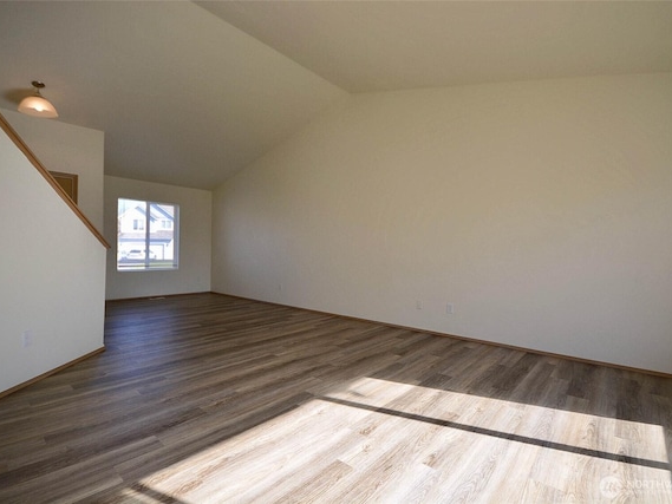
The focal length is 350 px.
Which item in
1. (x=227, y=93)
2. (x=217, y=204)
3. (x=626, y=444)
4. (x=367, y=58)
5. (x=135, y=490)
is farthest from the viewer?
(x=217, y=204)

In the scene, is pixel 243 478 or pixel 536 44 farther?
pixel 536 44

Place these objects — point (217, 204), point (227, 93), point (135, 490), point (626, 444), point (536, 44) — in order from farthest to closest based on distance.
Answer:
point (217, 204)
point (227, 93)
point (536, 44)
point (626, 444)
point (135, 490)

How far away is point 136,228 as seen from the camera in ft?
23.3

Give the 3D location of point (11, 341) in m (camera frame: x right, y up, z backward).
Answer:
(-2.41, -0.66, -2.53)

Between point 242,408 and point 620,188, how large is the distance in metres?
4.13

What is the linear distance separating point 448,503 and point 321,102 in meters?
5.53

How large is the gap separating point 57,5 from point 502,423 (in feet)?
16.9

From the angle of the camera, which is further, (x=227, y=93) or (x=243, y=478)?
(x=227, y=93)

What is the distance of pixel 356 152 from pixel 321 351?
3.24 m

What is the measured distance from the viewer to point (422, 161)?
490 cm

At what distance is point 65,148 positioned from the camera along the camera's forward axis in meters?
4.87

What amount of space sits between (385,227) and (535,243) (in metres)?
1.98

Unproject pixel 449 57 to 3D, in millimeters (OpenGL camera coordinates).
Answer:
(1215, 2096, -3767)

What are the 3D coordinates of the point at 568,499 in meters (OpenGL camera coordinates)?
(1.08, -1.16, -1.64)

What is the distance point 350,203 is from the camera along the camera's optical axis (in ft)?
18.5

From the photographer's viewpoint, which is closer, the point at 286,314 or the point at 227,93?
the point at 227,93

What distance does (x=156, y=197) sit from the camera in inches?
285

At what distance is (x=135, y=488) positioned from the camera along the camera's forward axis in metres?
1.59

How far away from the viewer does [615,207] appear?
363cm

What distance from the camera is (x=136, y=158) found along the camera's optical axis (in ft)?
19.9

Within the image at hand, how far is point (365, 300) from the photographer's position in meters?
5.46

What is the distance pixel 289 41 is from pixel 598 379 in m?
4.71
